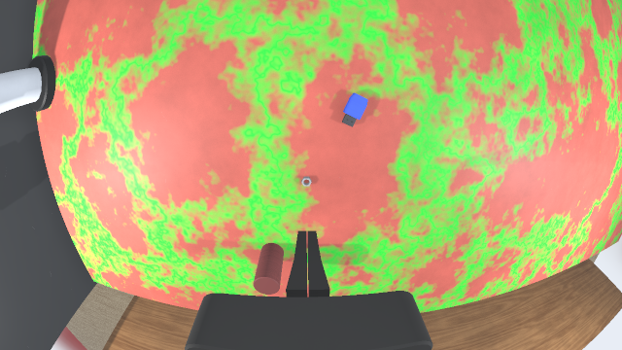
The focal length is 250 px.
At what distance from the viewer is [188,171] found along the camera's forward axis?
0.865 feet

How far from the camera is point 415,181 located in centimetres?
27.2

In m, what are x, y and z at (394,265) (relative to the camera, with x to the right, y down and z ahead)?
(0.119, 0.130, 0.322)

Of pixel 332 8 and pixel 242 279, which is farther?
pixel 242 279

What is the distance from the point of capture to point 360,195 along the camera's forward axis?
278 mm

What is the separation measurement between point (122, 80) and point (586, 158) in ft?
2.550

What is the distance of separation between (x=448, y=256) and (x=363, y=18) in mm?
340

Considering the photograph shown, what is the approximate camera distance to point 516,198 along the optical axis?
0.938ft

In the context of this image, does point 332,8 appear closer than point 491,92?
Yes

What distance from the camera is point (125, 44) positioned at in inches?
7.93

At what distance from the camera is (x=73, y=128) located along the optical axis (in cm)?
23.5

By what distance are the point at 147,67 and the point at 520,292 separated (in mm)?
1065

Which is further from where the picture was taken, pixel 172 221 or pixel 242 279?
pixel 242 279

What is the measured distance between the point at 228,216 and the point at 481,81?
13.65 inches

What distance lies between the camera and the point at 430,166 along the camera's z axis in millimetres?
265

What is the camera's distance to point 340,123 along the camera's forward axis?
24.6 cm

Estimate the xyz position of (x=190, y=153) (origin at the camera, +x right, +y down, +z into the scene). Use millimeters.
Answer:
(-136, -25, 255)
